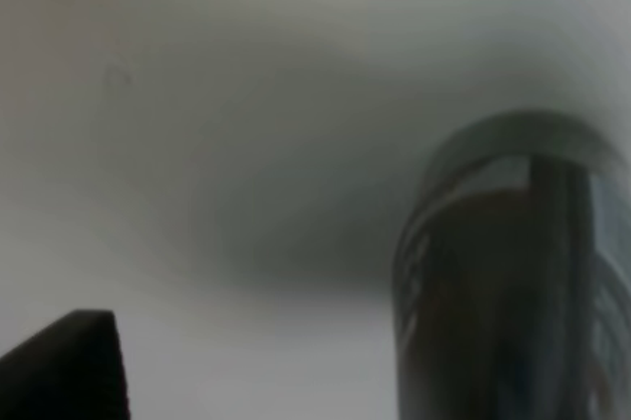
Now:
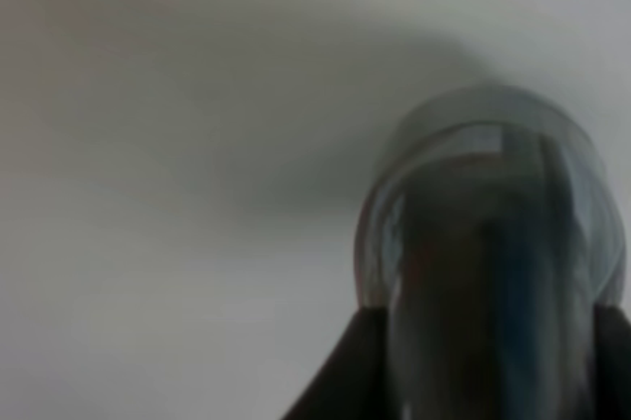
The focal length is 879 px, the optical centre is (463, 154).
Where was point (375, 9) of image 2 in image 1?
out of view
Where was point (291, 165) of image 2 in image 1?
[232, 167]
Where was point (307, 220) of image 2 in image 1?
[256, 230]
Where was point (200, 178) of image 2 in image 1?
[124, 185]
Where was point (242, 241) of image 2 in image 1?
[180, 255]
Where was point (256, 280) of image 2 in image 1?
[201, 299]
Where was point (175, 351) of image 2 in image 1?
hidden
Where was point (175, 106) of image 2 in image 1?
[86, 101]
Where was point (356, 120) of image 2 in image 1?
[307, 112]
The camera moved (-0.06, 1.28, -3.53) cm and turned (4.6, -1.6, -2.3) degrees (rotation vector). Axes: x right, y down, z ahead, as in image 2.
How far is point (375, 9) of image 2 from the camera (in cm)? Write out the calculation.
Same point in image 1: out of view, so can't triangulate
Depth by eye ≈ 20.7 cm
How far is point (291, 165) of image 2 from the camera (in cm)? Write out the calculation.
Same point in image 1: (232, 167)
Lens distortion: small
With the camera's turn undone = (232, 167) rotated by (-4.6, 1.6, 2.3) degrees = (255, 229)
Shift in y = 229 - 165 = 64 px
Pixels from centre = 229 - 154 = 75 px
Depth = (focal length * move down - pixels from centre * move ahead) / shift = (879 * 1.28 - 75 * (-3.53)) / 64 = (1125.12 - (-264.75)) / 64 = 1389.87 / 64 = 21.7 cm
